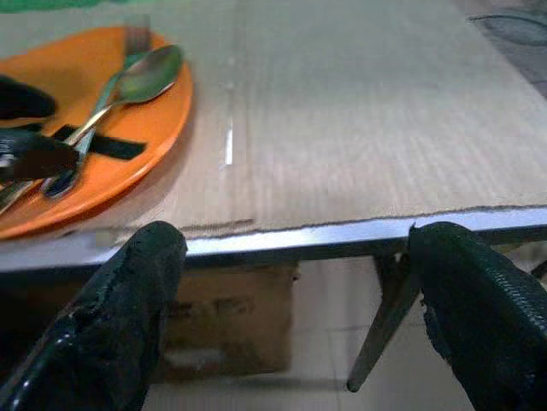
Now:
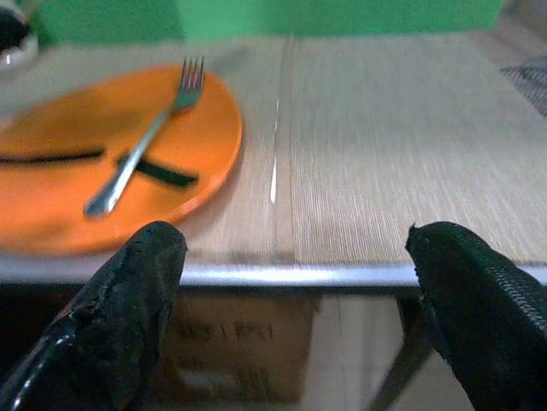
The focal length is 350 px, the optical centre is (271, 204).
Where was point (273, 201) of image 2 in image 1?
[229, 165]
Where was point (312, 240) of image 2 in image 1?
[273, 203]
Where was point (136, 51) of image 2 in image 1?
[71, 15]
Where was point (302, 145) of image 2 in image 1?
[260, 104]
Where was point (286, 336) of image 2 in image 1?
[267, 307]
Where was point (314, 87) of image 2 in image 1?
[270, 42]
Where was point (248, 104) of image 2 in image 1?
[199, 65]
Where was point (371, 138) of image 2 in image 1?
[333, 91]
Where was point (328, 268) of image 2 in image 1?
[293, 232]
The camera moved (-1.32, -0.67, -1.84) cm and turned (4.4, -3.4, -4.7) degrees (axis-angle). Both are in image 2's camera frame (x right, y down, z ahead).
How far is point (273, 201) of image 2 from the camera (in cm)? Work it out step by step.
Same point in image 1: (229, 165)
Lens distortion: small
Without the rotation = (229, 165) rotated by (-4.4, 3.4, 4.7) degrees = (252, 190)
Parallax in x = 252 - 273 = -21 px
Pixels from centre = 252 - 271 = -19 px
Depth = (focal length * move right - pixels from centre * move ahead) / parallax = (350 * (-1.32) - (-19) * (-1.84)) / (-21) = (-462 - 34.96) / (-21) = -496.96 / (-21) = 23.7 cm
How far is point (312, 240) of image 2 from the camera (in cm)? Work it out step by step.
Same point in image 1: (273, 203)
Lens distortion: small
Without the rotation = (273, 203) rotated by (-4.4, 3.4, 4.7) degrees = (293, 231)
Parallax in x = 293 - 312 = -19 px
Pixels from centre = 293 - 271 = 22 px
Depth = (focal length * move right - pixels from centre * move ahead) / parallax = (350 * (-1.32) - 22 * (-1.84)) / (-19) = (-462 - (-40.48)) / (-19) = -421.52 / (-19) = 22.2 cm
